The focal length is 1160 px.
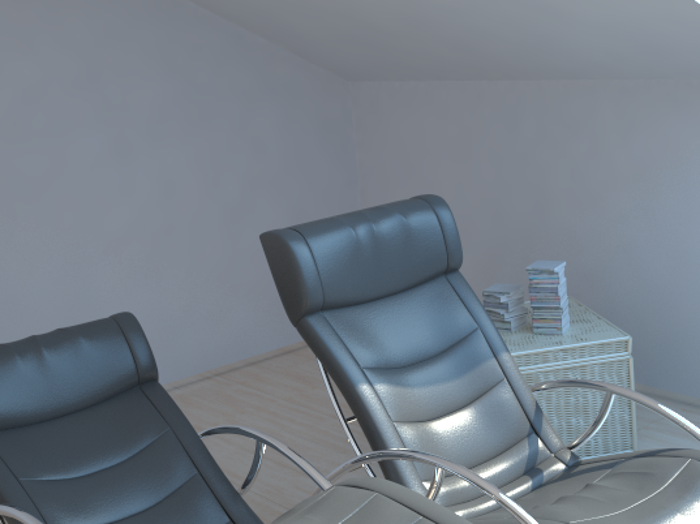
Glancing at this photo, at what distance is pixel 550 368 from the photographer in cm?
474

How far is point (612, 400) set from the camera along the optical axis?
378cm

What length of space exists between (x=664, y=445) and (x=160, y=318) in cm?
271

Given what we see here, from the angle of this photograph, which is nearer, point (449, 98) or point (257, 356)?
point (449, 98)

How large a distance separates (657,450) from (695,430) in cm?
14

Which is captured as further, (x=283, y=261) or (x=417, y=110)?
(x=417, y=110)

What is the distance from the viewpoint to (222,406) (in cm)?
596

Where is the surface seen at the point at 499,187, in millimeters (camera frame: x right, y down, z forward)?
(783, -392, 6015)

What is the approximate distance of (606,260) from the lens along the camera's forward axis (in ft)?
18.2

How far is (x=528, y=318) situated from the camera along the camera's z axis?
17.0ft

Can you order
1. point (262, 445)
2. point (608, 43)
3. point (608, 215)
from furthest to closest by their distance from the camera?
point (608, 215)
point (608, 43)
point (262, 445)

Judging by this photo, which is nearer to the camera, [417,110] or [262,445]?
[262,445]

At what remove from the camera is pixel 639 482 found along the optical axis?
11.2 feet

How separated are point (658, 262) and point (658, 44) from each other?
3.66 ft

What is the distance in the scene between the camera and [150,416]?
3.93 meters

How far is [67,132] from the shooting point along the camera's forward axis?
5.74 metres

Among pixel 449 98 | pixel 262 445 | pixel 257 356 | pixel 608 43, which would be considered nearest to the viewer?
pixel 262 445

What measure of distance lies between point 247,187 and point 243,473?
192 cm

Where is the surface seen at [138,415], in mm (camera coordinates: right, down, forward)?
(-710, 514, 3926)

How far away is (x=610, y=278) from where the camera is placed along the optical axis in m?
5.56

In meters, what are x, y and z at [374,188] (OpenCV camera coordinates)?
(0.15, -0.44, 6.83)

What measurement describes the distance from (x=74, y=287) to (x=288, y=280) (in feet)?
7.92

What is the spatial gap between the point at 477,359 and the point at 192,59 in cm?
288
